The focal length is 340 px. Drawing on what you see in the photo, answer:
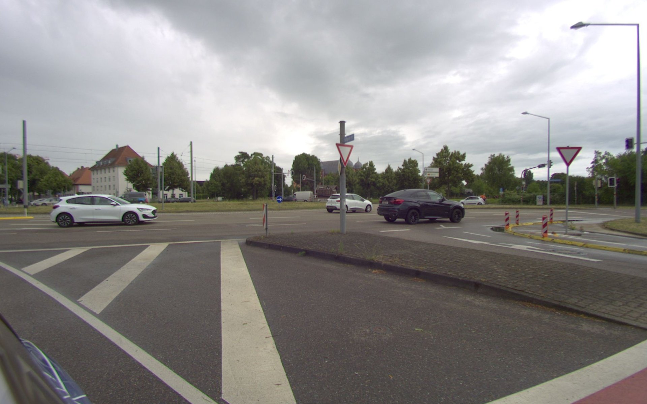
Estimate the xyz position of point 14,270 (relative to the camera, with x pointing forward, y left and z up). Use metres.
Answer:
(6.76, 6.11, -1.37)

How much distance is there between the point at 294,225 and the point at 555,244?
9.99 metres

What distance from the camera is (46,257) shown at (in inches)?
326

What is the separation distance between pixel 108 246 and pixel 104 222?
270 inches

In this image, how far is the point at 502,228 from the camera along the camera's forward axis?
47.7 feet

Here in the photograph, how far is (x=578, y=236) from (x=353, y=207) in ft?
49.3

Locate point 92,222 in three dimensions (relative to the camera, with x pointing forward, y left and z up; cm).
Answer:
(1542, 1036, -97)

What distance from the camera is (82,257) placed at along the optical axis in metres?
8.21

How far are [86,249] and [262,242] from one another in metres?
4.94

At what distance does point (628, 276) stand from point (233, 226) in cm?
1346

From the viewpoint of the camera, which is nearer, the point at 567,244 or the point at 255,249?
the point at 255,249

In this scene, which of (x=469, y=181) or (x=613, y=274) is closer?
(x=613, y=274)

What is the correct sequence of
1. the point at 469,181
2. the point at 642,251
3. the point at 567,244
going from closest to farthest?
1. the point at 642,251
2. the point at 567,244
3. the point at 469,181

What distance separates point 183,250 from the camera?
8.81 metres

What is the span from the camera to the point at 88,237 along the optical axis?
12.0 metres

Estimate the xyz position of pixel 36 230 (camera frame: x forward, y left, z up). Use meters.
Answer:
(14.62, 12.27, -1.25)

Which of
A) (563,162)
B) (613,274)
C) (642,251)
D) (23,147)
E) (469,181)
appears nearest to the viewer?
(613,274)

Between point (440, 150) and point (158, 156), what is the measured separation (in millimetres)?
47787

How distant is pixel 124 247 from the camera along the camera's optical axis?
9516 millimetres

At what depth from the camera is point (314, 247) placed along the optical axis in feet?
25.8

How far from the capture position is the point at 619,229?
43.4 feet

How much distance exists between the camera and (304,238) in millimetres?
9781

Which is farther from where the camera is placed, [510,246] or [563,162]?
[563,162]
